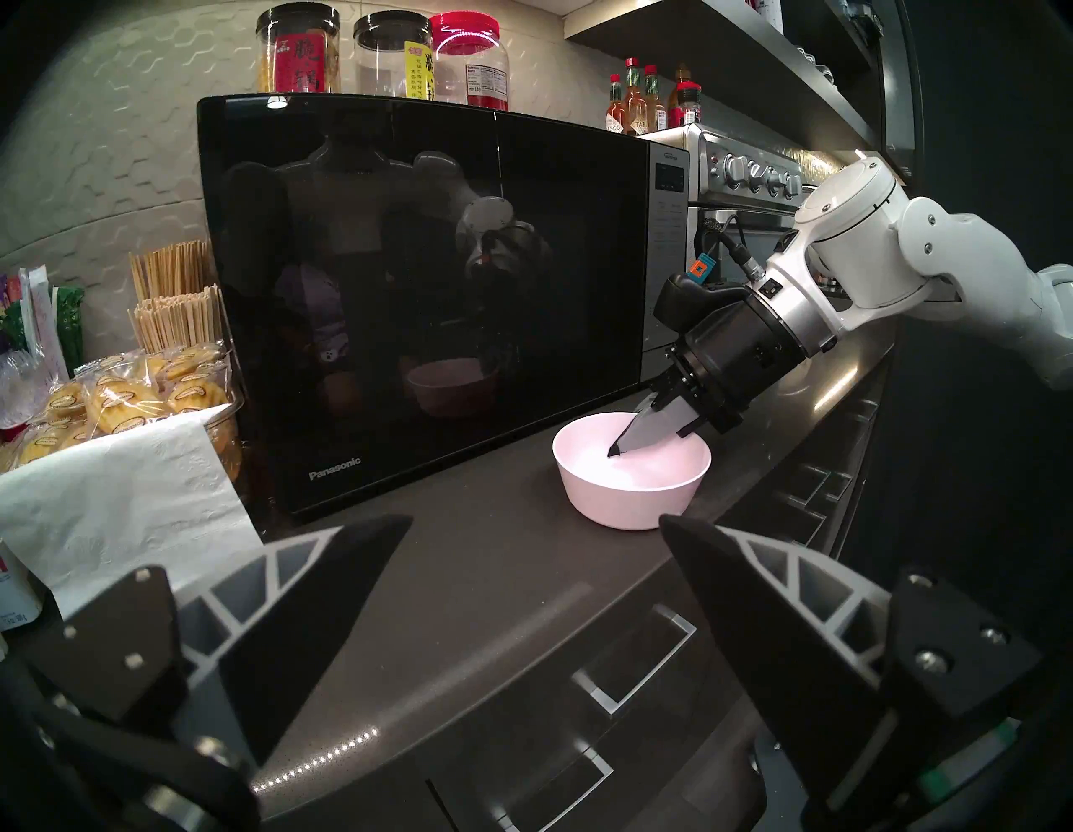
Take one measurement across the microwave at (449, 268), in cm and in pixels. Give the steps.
Physical span: about 29.9 cm
Opposite edges: (441, 103), (460, 459)
Apparent span = sqrt((460 - 441)^2 + (459 - 103)^2) = 357 px
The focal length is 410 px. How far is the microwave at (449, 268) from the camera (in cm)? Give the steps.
Distance = focal length * physical span / apparent span = 410 * 29.9 / 357 = 34.3 cm
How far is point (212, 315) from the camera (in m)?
0.388
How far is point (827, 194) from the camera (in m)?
0.253
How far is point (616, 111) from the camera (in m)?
0.708
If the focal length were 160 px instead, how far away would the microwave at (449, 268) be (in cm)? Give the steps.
Distance = focal length * physical span / apparent span = 160 * 29.9 / 357 = 13.4 cm
